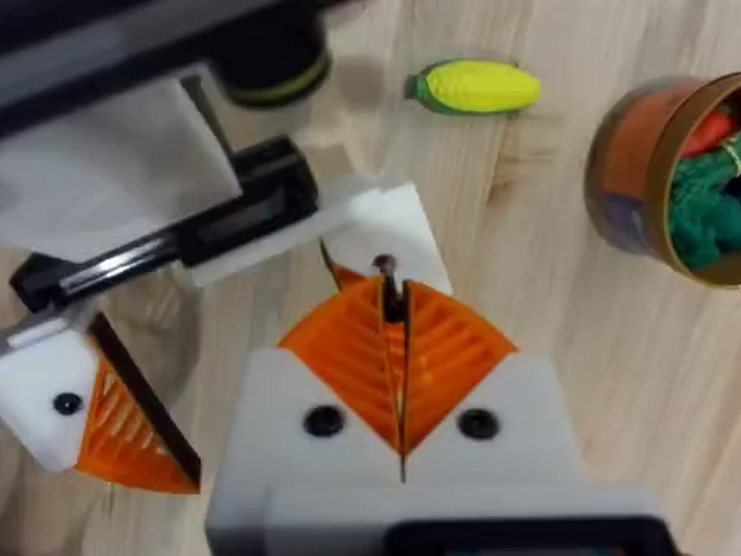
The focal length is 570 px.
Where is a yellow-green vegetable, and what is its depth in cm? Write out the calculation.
Pixel: (474, 88)
Edge pixels: (405, 87), (539, 87)
Apparent span = 539 - 405 = 134 px
Physical span ≈ 8.9 cm
Distance from the camera = focal length · physical span / apparent span = 570 · 8.9 / 134 = 37.9 cm
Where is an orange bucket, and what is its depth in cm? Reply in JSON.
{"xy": [627, 170], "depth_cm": 37.7}
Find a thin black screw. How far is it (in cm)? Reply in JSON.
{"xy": [386, 277], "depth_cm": 19.1}
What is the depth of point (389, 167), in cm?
39.4
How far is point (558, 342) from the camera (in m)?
0.475
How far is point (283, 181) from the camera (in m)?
0.186
